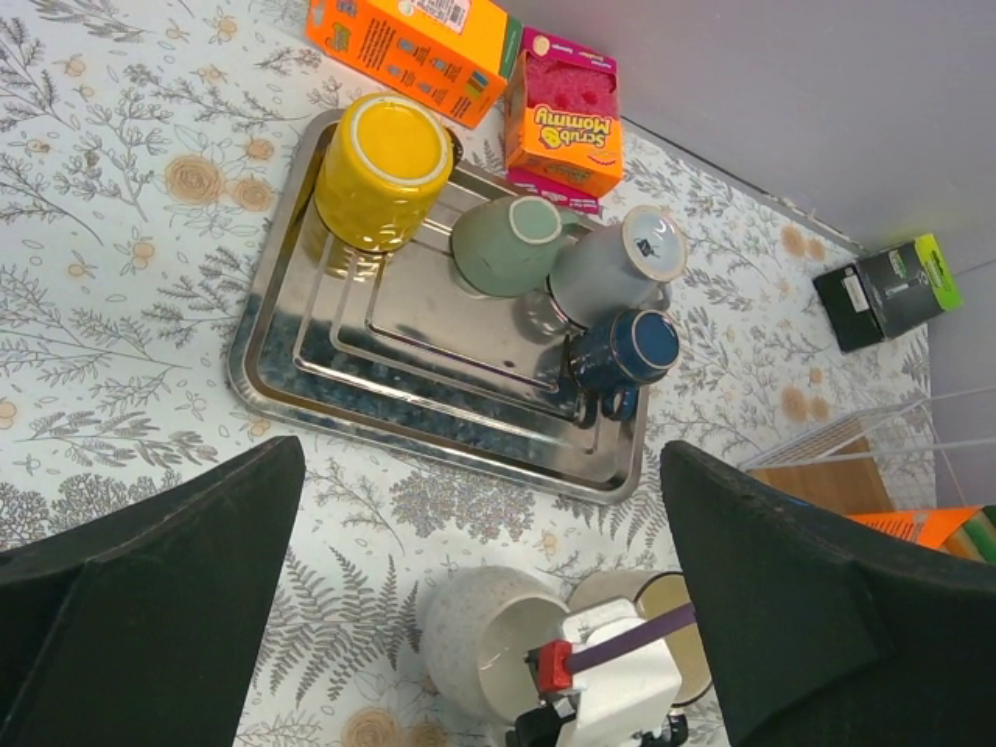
Estimate the left/right move needed to align the gripper with the blue mug at (624, 354). Round it. 11 cm to the right
Along the approach axis only, how far from the fingertips to the yellow mug at (389, 156)? Round it. 30 cm
Right or left: which way to slide the gripper toward the yellow mug at (389, 156)? left
If we only count the gripper's forward direction, how far is the metal tray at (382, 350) from the fingertips? Round it. 24 cm
Is the target, the metal tray, left or right of where the fingers are? left
Measured only along the gripper's pointing direction, how far away from the fingertips is the blue mug at (624, 354)? Round it. 24 cm
How long is a straight line from the fingertips to the green mug at (506, 240)? Round it. 35 cm
